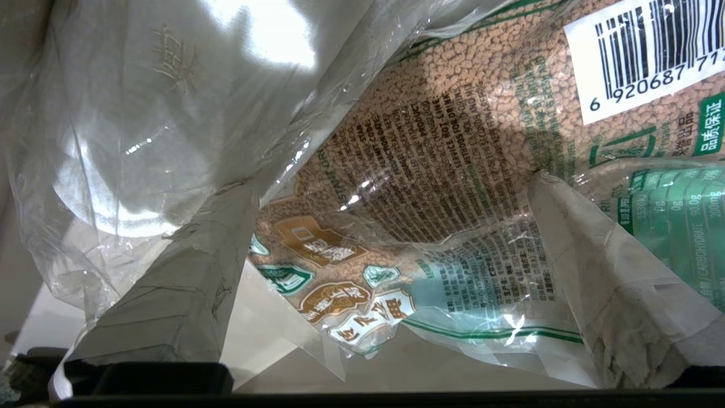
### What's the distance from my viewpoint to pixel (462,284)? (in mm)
174 millimeters

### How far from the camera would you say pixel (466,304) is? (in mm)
180 millimeters

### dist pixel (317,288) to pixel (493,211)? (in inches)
3.7 inches

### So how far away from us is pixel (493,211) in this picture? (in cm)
14.3 centimeters

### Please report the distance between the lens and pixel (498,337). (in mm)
180 millimeters

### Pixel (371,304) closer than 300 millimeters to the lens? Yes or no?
yes

